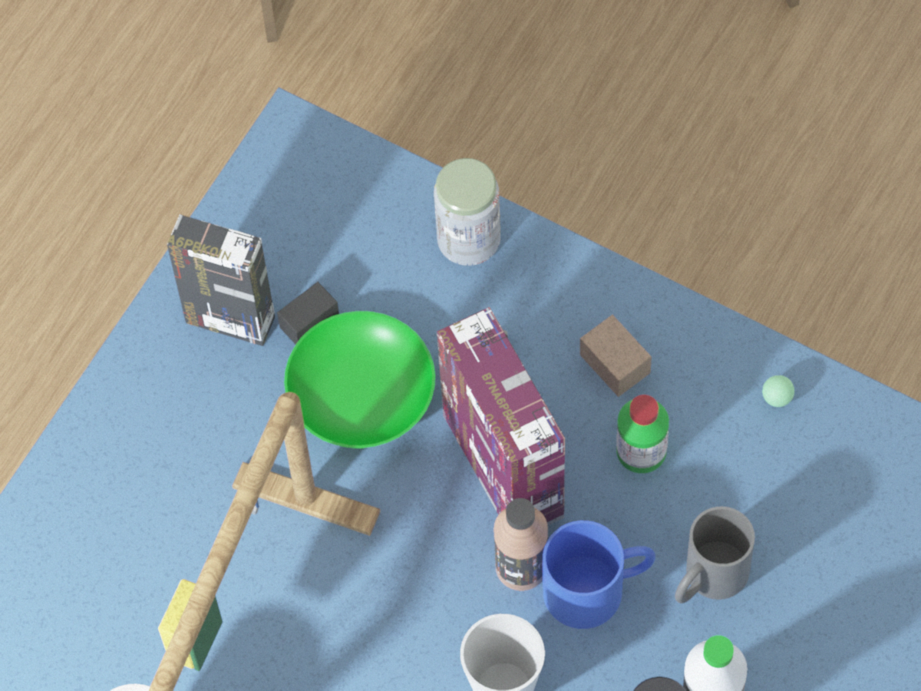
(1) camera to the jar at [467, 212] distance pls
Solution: 3.40 m
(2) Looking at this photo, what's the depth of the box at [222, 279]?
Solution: 3.36 m
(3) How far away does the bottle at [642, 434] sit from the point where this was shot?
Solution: 3.33 m
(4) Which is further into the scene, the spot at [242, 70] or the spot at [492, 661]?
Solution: the spot at [242, 70]
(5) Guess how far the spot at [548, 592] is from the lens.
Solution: 3.29 m
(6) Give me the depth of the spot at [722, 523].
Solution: 3.31 m
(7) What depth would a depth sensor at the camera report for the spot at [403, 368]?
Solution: 3.46 m
